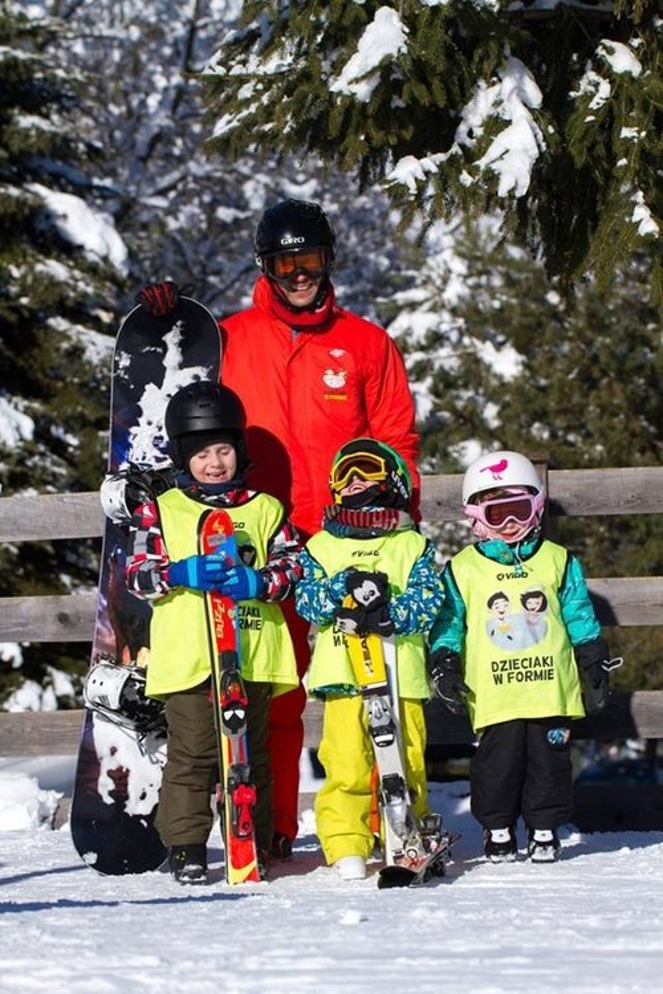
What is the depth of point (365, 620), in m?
8.764
